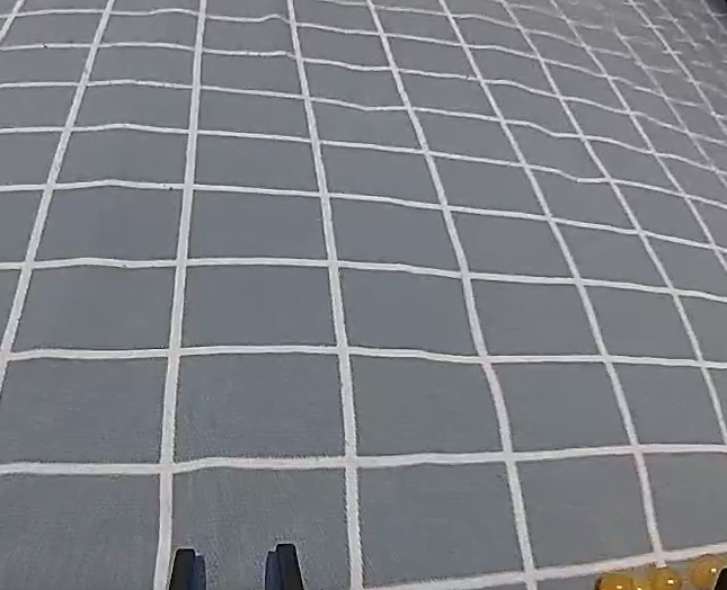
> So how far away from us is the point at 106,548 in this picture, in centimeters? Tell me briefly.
Looking through the camera, the point at 106,548 is about 14.9 cm away.
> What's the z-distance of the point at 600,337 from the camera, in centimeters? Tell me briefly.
The point at 600,337 appears at a camera distance of 24.7 cm.
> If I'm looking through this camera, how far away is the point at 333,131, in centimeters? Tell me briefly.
The depth of the point at 333,131 is 29.1 cm.
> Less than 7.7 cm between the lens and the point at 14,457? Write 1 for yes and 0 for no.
0
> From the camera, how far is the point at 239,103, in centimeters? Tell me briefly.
From the lens, the point at 239,103 is about 29.0 cm away.
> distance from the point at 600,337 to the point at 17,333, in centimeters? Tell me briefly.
The Euclidean distance from the point at 600,337 to the point at 17,333 measures 19.8 cm.
